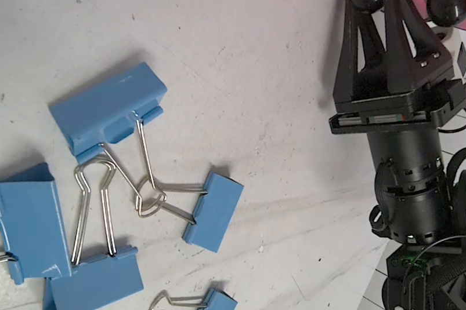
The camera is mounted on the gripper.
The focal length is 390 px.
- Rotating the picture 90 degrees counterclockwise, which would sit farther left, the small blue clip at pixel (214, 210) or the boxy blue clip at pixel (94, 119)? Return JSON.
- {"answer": "the boxy blue clip"}
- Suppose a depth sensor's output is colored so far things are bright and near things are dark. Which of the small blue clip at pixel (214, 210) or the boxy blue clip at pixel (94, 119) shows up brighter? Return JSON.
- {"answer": "the small blue clip"}
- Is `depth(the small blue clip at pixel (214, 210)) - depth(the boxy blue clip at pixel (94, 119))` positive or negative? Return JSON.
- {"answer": "positive"}
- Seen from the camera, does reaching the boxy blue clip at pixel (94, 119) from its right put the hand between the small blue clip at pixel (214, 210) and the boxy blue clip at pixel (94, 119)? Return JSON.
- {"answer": "yes"}
